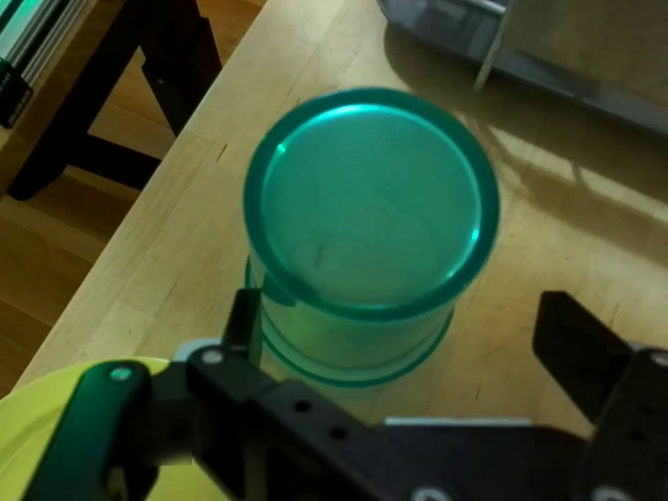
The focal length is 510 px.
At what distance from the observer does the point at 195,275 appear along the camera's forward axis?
0.26 metres

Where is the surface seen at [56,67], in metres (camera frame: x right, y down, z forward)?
(-0.224, -0.148, 0.398)

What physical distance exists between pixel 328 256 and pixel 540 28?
0.501 feet

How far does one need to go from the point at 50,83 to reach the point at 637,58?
0.40 meters

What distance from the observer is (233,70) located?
0.30 m

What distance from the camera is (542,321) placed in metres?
0.16

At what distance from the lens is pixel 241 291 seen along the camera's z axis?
149mm

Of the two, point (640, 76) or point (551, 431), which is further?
point (640, 76)

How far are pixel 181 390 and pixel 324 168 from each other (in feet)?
0.27

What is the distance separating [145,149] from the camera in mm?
1238

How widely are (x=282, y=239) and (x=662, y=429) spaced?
0.10 m

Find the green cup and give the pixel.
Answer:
[369,208]

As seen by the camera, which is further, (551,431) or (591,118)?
(591,118)

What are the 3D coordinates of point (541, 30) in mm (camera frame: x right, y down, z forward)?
(90, -96, 230)

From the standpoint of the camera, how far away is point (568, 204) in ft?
0.93

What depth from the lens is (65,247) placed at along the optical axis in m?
1.20

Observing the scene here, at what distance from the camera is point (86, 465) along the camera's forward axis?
0.08 meters

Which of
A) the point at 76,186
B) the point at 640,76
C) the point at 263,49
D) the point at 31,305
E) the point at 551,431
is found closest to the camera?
the point at 551,431
